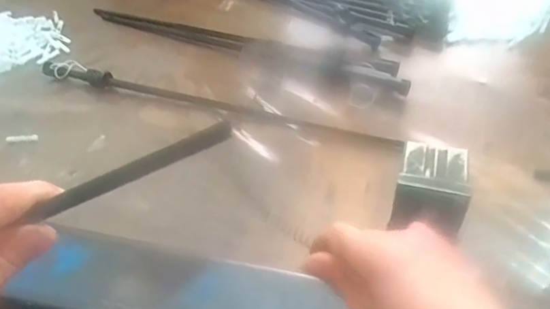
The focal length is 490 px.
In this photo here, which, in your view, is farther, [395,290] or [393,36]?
[393,36]

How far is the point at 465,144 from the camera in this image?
643 millimetres

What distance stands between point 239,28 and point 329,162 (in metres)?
0.61

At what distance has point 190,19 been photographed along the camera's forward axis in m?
1.10

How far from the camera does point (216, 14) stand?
1.11 m

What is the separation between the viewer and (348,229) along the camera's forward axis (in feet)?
0.97

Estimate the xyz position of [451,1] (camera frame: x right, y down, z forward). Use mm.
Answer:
(304, -264, 842)

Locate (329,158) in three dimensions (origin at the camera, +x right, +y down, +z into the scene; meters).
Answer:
(0.069, 0.006, 0.621)

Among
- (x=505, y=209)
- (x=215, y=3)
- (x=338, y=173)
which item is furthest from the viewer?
(x=215, y=3)

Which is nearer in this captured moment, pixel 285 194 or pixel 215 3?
pixel 285 194

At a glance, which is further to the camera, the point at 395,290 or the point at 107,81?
the point at 107,81

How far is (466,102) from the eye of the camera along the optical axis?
2.299 ft

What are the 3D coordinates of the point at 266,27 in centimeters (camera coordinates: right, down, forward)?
(-2.0, -29.5, 113.6)

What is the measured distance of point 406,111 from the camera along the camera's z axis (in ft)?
2.26

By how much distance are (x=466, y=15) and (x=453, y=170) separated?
534 mm

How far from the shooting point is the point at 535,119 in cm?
66.1

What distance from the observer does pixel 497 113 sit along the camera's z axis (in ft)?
2.23

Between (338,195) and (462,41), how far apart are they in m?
0.39

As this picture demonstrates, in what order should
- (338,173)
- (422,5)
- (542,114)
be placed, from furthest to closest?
(422,5)
(542,114)
(338,173)

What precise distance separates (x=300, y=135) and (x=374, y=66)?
0.17m

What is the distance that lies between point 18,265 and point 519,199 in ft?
1.72

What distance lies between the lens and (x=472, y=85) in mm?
728

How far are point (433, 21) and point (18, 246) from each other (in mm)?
752
